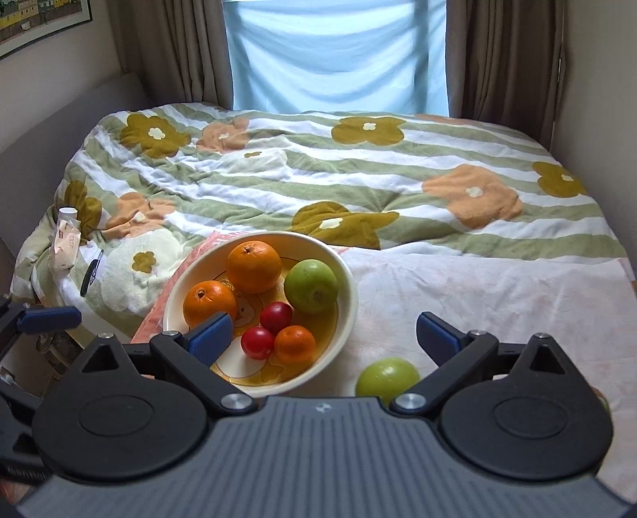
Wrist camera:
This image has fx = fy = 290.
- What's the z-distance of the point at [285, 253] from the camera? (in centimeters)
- ~35.4 centimeters.
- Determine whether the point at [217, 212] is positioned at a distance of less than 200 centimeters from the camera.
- Yes.
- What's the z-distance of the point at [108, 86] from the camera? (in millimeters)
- ~1025 millimeters.
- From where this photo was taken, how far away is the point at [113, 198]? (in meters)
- ~0.803 meters.
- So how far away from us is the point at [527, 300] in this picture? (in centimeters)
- ~28.1 centimeters.
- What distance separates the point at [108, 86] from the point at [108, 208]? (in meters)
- ~0.803 meters.
